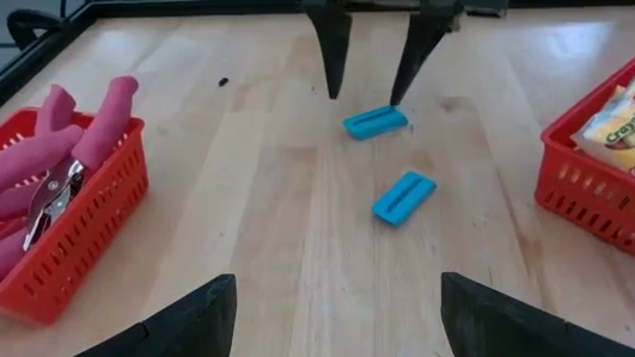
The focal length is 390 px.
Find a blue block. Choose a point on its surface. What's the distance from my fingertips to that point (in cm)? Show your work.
Where the fingertips would meet: pixel (334, 287), depth ≈ 11.0 cm
Blue block: pixel (397, 203), depth ≈ 26.6 cm
Forward = object depth − fingertip depth = 26.6 − 11.0 = 15.6 cm
Right of the fingertips ≈ 5.8 cm
Down from the fingertips ≈ -3.0 cm
Straight-line distance = √(forward² + right² + down²) = √(15.6² + 5.8² + (-3.0)²) = 16.9 cm
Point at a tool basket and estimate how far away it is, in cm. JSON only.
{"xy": [34, 293], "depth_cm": 21.1}
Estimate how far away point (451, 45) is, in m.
0.424
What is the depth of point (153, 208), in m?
0.293
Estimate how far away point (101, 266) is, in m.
0.260
